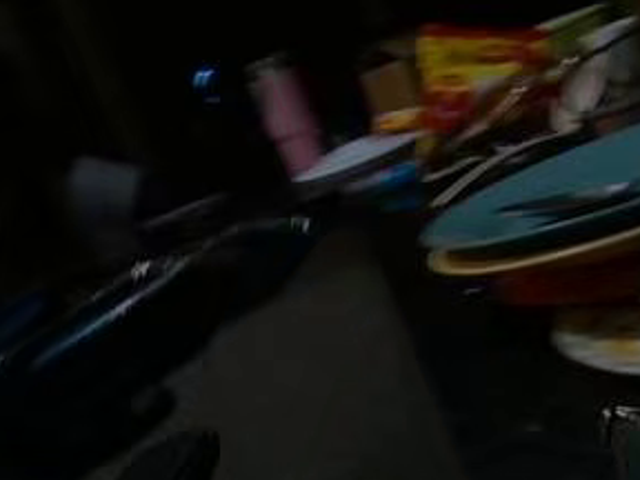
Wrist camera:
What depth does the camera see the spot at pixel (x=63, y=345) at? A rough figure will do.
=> About 0.28m.
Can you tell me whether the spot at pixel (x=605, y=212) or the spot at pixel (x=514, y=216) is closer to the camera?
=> The spot at pixel (x=605, y=212).
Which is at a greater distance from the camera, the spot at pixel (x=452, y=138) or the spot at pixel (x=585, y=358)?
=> The spot at pixel (x=452, y=138).
